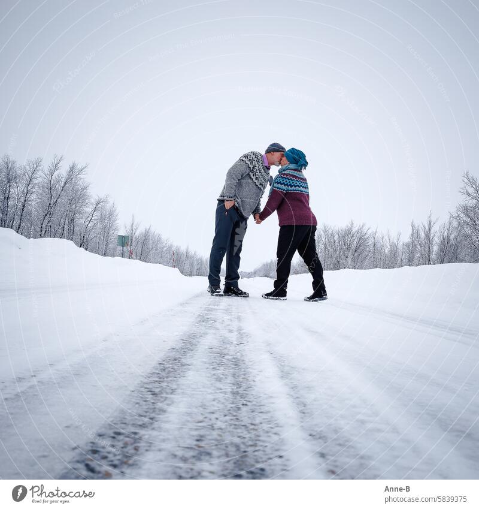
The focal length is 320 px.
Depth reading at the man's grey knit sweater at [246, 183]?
I'd estimate 3.6 m.

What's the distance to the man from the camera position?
The camera is 3.7 m from the man.

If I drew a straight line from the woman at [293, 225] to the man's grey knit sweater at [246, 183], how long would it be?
My estimate is 0.8 m.

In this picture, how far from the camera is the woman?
The camera is 3.3 m from the woman.

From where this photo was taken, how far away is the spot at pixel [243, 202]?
I'd estimate 3.6 m.

